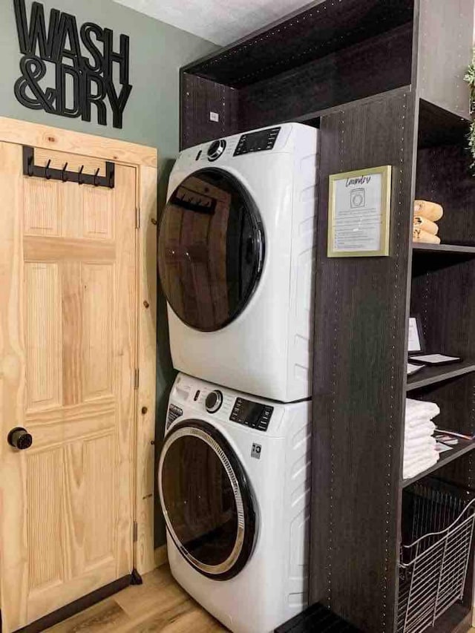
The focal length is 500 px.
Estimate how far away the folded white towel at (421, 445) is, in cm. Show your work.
Edges: (403, 447), (436, 442)
Physical size ~ 11.2 cm
Size in pixels = sqrt((436 - 403)**2 + (447 - 442)**2) = 33 px
Distance from the camera = focal length * physical size / size in pixels = 500 * 11.2 / 33 = 169.7 cm
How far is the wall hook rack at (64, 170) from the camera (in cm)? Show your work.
Edges: (22, 160), (114, 176)
Physical size ~ 35.9 cm
Size in pixels = sqrt((114 - 22)**2 + (176 - 160)**2) = 93 px
Distance from the camera = focal length * physical size / size in pixels = 500 * 35.9 / 93 = 193.0 cm
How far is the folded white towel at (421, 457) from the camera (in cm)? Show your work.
Edges: (403, 457), (439, 455)
Physical size ~ 12.1 cm
Size in pixels = sqrt((439 - 403)**2 + (457 - 455)**2) = 36 px
Distance from the camera = focal length * physical size / size in pixels = 500 * 12.1 / 36 = 168.1 cm
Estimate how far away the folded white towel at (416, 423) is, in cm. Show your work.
Edges: (405, 425), (430, 420)
Physical size ~ 9.0 cm
Size in pixels = sqrt((430 - 405)**2 + (425 - 420)**2) = 25 px
Distance from the camera = focal length * physical size / size in pixels = 500 * 9.0 / 25 = 180.0 cm
